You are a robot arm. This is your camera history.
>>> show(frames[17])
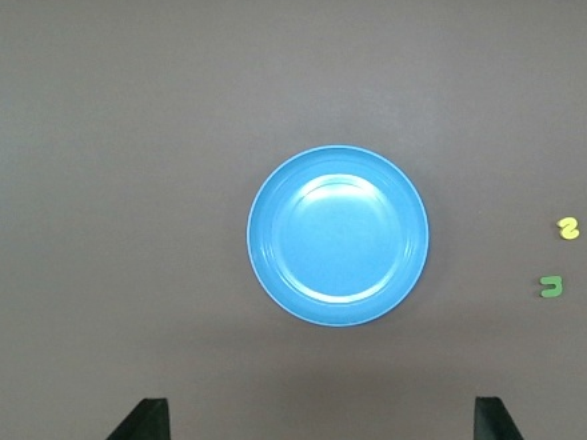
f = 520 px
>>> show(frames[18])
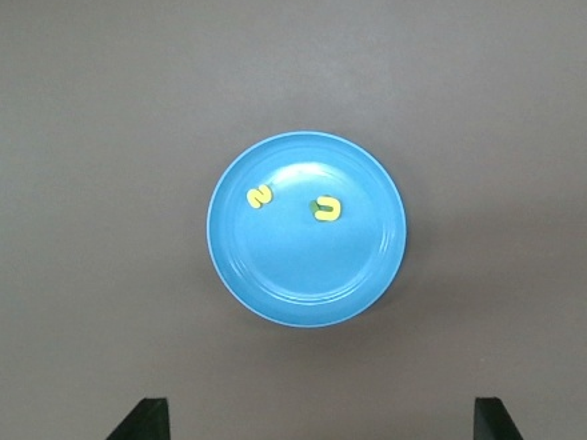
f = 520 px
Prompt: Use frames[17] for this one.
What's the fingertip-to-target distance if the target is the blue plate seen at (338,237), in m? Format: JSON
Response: {"value_m": 0.418}

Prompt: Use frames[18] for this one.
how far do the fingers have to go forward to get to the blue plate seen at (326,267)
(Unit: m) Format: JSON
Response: {"value_m": 0.372}

